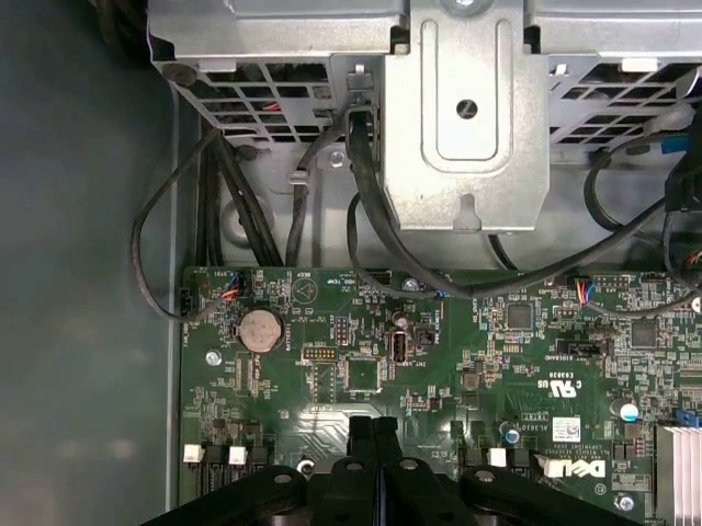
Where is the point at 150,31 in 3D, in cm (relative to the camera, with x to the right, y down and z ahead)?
(-6.1, -7.3, 13.3)

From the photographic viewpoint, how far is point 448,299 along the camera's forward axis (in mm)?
207

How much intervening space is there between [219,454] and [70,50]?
0.164m

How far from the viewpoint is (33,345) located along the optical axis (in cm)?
12.0

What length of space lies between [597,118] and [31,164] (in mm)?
204

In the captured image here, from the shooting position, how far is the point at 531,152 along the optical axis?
0.413 feet

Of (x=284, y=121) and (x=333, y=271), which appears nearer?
(x=284, y=121)

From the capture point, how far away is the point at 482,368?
20.5 centimetres

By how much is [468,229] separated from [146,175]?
13.4 centimetres

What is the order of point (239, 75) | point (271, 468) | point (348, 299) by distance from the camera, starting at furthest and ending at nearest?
point (348, 299), point (239, 75), point (271, 468)

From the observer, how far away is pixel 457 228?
128 millimetres

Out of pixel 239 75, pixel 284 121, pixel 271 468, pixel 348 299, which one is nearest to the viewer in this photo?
pixel 271 468

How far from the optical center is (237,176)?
0.217 metres

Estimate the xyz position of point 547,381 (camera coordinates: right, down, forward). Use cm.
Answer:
(9.4, 5.4, 20.4)

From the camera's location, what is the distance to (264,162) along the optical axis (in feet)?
0.755

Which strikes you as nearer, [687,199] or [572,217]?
[687,199]

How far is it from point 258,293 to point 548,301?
139 mm

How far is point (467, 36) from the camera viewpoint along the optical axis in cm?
12.7

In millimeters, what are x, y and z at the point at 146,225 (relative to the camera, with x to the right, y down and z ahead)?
(-85, -18, 182)

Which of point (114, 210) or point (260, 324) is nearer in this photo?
point (114, 210)

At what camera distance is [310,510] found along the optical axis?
104 millimetres

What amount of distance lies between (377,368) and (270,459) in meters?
0.067
